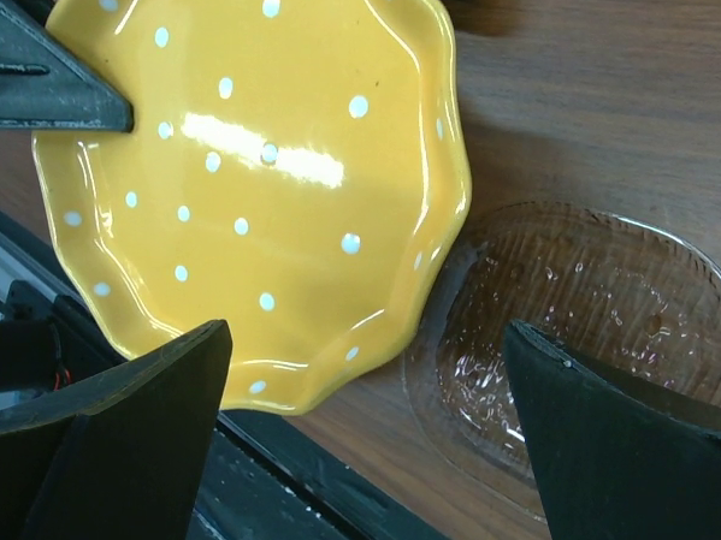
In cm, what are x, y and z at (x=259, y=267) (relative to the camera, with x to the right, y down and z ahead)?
(-4.1, -0.1, 19.1)

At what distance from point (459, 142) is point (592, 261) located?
0.126 meters

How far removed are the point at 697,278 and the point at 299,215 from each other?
17.6 cm

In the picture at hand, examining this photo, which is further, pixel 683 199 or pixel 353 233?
pixel 683 199

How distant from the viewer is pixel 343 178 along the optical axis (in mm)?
169

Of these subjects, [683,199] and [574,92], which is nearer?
[683,199]

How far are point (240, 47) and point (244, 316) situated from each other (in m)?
0.105

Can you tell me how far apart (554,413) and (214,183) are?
0.152 metres

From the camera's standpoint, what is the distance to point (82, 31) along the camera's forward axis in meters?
0.198

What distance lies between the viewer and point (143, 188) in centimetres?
21.2

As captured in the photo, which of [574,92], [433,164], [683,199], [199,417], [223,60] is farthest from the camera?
[574,92]

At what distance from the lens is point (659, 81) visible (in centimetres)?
21.8

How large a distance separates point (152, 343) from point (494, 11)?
0.249 metres

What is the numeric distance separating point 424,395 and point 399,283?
12.3 centimetres

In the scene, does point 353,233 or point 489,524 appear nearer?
point 353,233

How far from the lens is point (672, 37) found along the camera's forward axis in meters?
0.217

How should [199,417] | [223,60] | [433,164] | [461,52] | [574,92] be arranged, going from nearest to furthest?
[199,417], [433,164], [223,60], [574,92], [461,52]

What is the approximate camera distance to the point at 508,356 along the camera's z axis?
0.475ft

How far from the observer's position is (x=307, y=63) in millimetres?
169

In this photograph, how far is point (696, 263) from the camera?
0.205 m

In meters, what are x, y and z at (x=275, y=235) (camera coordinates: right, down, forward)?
(-0.033, -0.014, 0.186)

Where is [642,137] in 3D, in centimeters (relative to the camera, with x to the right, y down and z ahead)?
(13.3, -6.3, 22.0)

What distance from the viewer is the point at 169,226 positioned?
210 millimetres
